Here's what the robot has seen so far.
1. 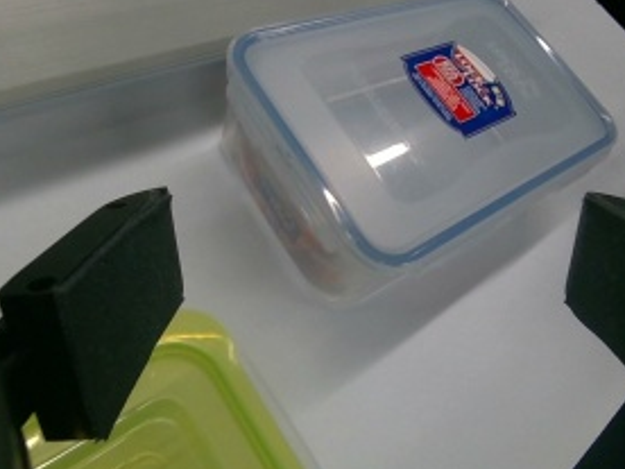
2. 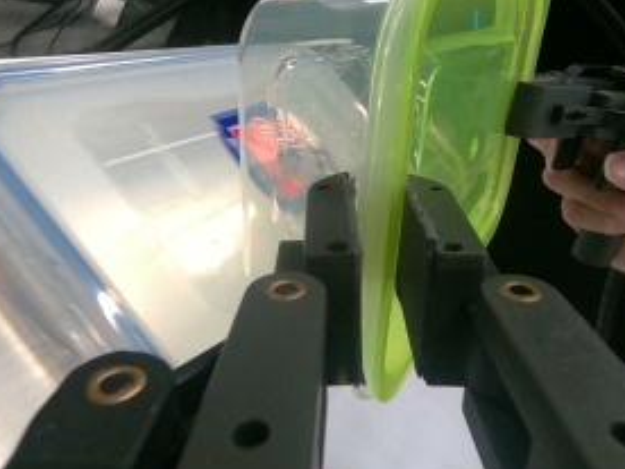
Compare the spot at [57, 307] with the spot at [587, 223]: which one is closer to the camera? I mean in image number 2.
Going with the spot at [57, 307].
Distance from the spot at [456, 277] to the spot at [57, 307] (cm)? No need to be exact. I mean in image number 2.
11 cm or so.
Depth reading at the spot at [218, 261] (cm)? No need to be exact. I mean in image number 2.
About 16 cm from the camera.
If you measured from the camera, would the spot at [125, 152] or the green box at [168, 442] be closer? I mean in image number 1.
The green box at [168, 442] is closer.
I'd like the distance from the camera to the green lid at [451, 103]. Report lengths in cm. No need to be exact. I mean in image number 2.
It's roughly 19 cm from the lens.
